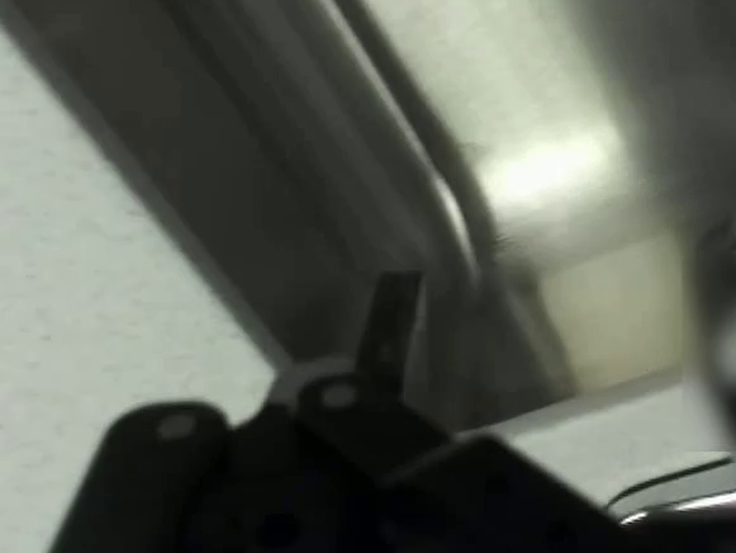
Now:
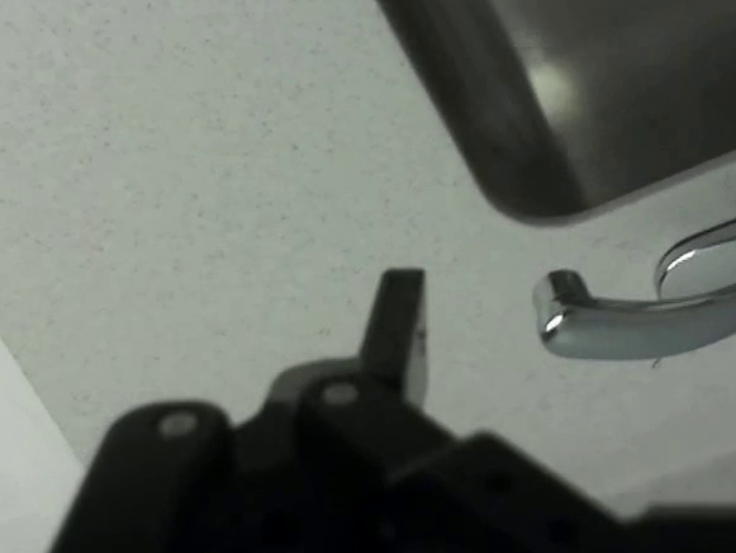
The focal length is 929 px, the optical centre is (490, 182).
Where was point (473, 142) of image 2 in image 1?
[298, 319]
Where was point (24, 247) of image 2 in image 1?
out of view
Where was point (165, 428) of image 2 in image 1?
on the gripper
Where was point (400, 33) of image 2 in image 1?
[134, 165]
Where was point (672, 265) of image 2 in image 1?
hidden
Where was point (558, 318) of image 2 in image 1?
out of view
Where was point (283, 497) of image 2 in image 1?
on the gripper
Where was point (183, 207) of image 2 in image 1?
out of view
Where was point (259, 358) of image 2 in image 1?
out of view
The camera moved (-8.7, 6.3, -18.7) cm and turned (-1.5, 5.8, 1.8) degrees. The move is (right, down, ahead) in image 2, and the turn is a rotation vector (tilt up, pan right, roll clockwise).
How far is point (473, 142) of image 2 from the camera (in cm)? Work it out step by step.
Same point in image 1: (298, 319)
Lens distortion: small
Corrected for the turn = (298, 319) rotated by (1.5, -5.8, -1.8) degrees = (203, 305)
Disparity in x = 203 - 473 = -270 px
Pixels from centre = 203 - 490 = -287 px
Depth = (focal length * move right - pixels from centre * move ahead) / disparity = (929 * (-8.7) - (-287) * (-18.7)) / (-270) = (-8082.3 - 5366.9) / (-270) = -13449.2 / (-270) = 49.8 cm
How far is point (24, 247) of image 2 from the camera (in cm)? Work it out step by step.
Same point in image 1: out of view, so can't triangulate
Depth by eye: about 48.7 cm
